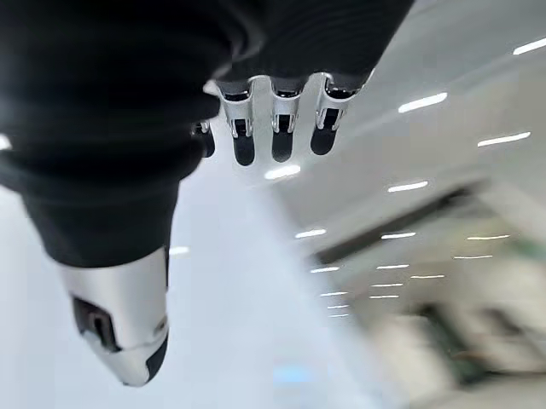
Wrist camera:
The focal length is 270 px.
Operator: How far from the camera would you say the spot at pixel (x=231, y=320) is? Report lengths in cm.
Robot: About 53.4 cm.
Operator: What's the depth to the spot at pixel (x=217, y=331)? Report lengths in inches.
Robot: Maybe 20.8 in.
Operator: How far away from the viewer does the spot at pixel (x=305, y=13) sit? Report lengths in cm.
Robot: Depth: 7.0 cm.
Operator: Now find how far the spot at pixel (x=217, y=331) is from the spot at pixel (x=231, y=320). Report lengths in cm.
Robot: That's roughly 3.3 cm.
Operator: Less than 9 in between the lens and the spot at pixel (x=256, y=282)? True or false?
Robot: false
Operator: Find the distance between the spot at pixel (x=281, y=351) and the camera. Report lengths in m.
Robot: 0.496 m or so.
